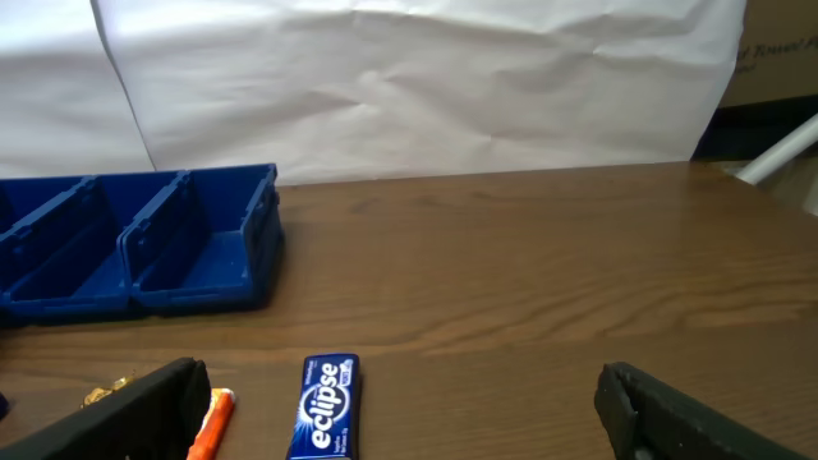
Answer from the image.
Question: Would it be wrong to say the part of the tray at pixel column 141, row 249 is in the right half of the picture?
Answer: yes

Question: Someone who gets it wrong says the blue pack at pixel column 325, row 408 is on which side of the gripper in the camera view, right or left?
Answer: right

